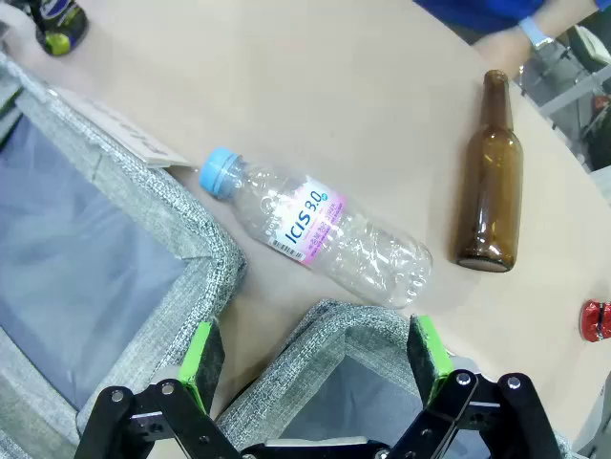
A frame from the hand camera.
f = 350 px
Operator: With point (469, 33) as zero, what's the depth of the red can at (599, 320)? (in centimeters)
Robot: Around -6.5 centimetres
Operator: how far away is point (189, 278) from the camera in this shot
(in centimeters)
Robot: Around 22.4 centimetres
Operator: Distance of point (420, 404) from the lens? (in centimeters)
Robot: Around 25.0 centimetres
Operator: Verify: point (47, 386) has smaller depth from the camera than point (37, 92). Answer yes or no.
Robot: No
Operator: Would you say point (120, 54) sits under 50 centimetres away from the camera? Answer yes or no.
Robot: Yes
